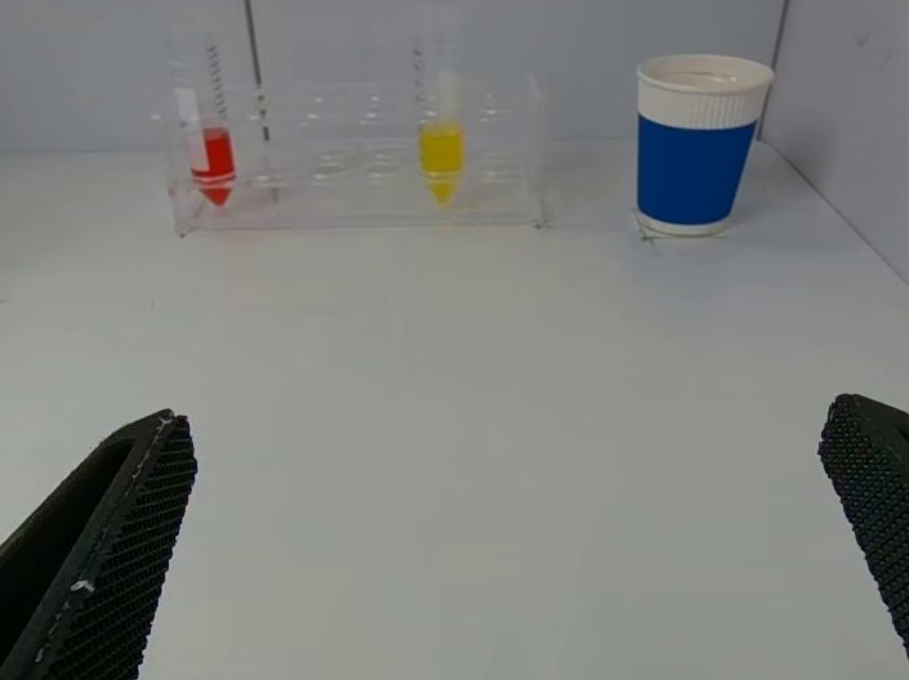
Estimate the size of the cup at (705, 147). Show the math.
Actual span: about 10.9 cm
Endpoints: (705, 56), (705, 235)
Span in the image = 235 - 56 = 179 px
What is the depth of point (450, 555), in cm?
30.8
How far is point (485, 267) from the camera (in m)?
0.494
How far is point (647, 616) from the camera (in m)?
0.284
